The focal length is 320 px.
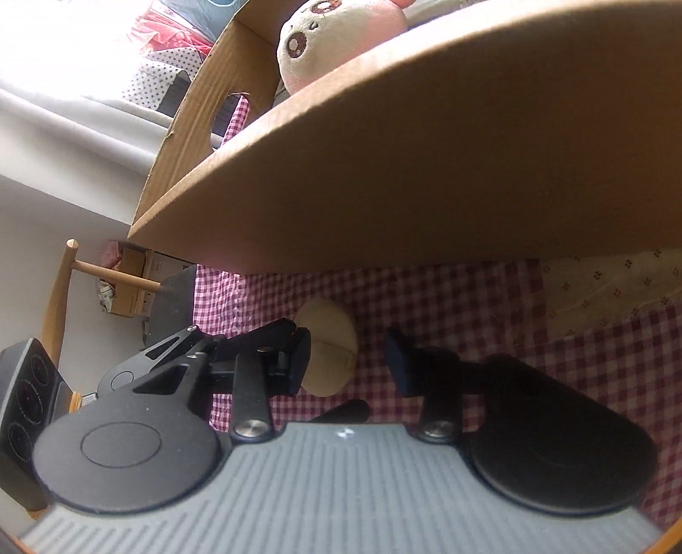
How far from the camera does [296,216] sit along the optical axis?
124 millimetres

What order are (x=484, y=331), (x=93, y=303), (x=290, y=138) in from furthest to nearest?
(x=93, y=303) > (x=484, y=331) > (x=290, y=138)

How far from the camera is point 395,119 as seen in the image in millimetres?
61

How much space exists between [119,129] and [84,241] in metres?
0.635

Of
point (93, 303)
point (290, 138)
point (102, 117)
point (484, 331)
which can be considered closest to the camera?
point (290, 138)

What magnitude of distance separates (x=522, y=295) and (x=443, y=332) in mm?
43

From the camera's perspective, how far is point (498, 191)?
80mm

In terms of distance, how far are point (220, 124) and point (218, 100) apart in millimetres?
1302

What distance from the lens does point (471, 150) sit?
0.065 meters

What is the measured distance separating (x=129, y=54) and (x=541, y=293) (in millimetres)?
2487

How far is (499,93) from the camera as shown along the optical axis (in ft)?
0.154

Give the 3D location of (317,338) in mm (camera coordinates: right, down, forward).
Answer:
(-14, 39, 159)

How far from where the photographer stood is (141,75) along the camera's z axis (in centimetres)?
103.8

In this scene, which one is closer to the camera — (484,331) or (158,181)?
(484,331)

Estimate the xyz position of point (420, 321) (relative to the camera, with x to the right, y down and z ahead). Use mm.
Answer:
(39, 31, 161)

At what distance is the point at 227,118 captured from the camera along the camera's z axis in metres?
1.408

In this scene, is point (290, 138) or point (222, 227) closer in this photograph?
point (290, 138)

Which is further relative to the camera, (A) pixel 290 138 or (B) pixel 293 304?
(B) pixel 293 304

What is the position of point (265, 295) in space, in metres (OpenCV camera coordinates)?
(-0.067, 0.028, 0.259)

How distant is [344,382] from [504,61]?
15.7 centimetres

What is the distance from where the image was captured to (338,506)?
0.039m

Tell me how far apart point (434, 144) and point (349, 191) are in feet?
0.118

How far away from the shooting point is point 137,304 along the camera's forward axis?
1159 millimetres
